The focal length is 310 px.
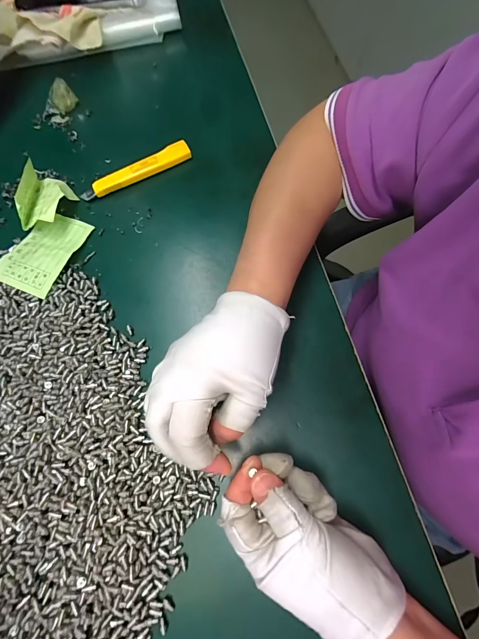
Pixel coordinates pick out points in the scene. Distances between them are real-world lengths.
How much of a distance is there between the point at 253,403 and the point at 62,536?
0.19 meters

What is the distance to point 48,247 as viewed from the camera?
0.32 m

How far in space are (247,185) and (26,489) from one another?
0.34 metres

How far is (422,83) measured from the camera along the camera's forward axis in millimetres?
213

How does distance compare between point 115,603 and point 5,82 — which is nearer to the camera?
point 115,603

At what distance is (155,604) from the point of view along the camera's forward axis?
23.0 centimetres

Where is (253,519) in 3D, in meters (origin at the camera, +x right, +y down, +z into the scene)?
(0.009, 0.133, 0.206)

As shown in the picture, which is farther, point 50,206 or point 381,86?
point 50,206

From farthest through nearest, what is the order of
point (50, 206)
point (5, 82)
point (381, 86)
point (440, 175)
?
point (5, 82) → point (50, 206) → point (381, 86) → point (440, 175)

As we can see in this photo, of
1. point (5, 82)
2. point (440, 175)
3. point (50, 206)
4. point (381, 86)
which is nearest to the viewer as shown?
point (440, 175)

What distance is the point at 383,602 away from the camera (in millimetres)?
171

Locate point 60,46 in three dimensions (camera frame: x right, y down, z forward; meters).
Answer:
(-0.213, -0.325, 0.368)

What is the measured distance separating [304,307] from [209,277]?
0.10 m

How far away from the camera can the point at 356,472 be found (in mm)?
258

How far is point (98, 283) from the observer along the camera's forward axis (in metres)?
0.31

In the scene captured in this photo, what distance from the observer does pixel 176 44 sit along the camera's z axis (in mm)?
410

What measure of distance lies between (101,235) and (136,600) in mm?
323

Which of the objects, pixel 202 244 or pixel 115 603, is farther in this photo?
pixel 202 244

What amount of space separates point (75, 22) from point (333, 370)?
49.0 cm

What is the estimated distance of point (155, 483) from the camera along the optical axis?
252mm

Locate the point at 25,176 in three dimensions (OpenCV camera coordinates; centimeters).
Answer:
(-22.3, -14.9, 32.3)

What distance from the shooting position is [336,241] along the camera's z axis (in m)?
0.47

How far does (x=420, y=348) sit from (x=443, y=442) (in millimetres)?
70
